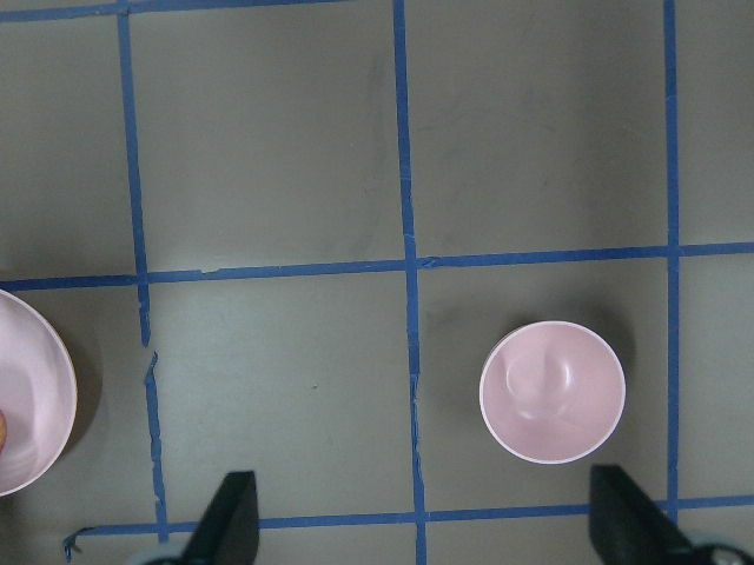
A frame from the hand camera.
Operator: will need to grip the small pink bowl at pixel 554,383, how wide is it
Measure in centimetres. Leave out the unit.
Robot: 12.1
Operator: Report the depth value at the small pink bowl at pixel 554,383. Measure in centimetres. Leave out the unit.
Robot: 50.0
